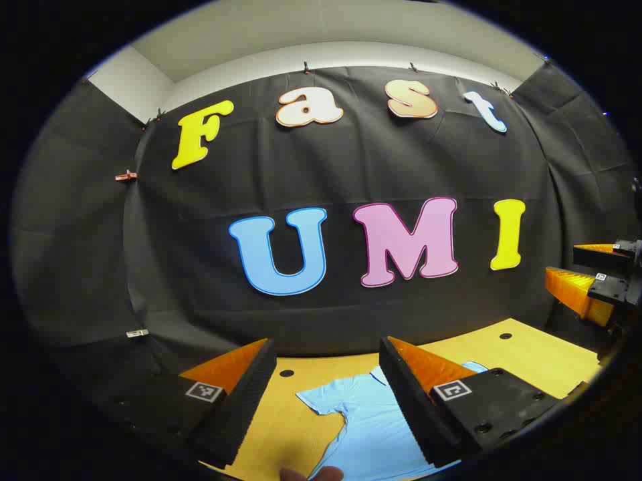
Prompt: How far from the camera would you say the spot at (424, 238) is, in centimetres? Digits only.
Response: 64.9

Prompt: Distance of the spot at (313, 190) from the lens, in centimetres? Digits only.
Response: 67.7

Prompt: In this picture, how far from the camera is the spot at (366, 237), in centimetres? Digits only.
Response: 66.7

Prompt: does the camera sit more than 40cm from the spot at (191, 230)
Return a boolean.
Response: true

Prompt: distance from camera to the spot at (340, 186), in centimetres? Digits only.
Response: 66.4

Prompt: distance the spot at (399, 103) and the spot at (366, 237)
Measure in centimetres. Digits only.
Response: 63.0

